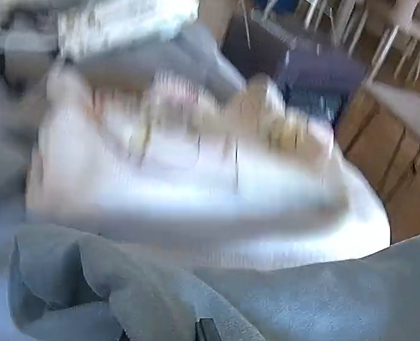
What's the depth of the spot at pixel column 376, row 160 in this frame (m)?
1.61m
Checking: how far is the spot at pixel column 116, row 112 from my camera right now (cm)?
32cm
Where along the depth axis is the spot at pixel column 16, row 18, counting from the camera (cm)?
52cm
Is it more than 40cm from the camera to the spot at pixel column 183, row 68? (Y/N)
Y
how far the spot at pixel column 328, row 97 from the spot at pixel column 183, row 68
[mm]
523mm
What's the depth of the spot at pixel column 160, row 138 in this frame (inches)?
12in
